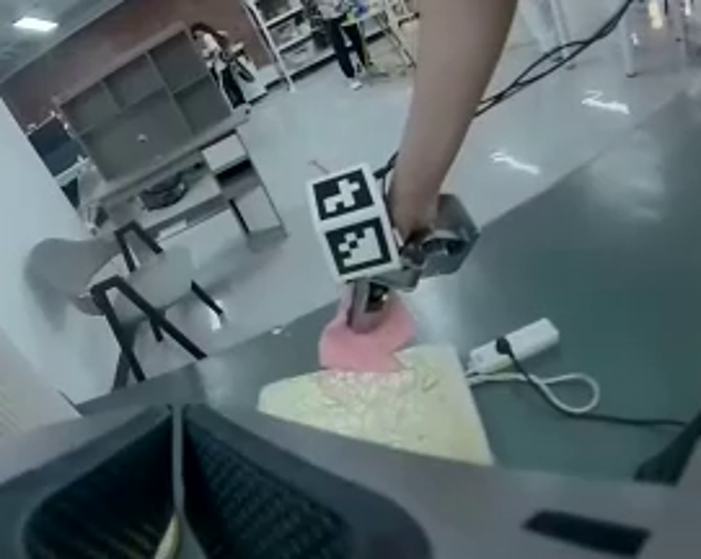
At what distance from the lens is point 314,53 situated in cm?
486.9

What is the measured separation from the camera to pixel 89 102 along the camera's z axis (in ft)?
5.54

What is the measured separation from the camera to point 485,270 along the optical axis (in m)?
1.20

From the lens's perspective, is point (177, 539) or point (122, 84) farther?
point (122, 84)

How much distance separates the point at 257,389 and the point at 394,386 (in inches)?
26.66

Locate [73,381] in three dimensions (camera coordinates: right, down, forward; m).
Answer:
(-1.003, 0.443, 1.233)

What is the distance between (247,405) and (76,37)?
494.7 cm

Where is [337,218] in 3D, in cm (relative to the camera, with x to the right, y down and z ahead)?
(-1.0, -5.3, 35.4)

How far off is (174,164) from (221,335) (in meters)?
0.91

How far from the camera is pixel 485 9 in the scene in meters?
0.25

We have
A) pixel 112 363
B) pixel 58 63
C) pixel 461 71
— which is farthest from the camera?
pixel 58 63

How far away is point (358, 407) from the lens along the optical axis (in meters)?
0.48

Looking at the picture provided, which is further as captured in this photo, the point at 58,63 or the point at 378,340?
the point at 58,63

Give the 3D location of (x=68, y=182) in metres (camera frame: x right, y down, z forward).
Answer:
(-2.831, -0.970, 3.201)

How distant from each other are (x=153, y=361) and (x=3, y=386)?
4.524 ft

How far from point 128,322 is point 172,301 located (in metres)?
0.19

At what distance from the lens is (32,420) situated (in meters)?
0.47

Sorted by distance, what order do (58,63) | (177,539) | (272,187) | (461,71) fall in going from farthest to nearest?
1. (58,63)
2. (272,187)
3. (177,539)
4. (461,71)

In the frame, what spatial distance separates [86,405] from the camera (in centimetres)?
117.2

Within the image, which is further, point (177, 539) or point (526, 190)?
point (526, 190)

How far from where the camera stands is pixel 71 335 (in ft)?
4.32

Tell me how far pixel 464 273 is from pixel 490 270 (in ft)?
0.24

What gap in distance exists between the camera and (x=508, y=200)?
205.1 centimetres
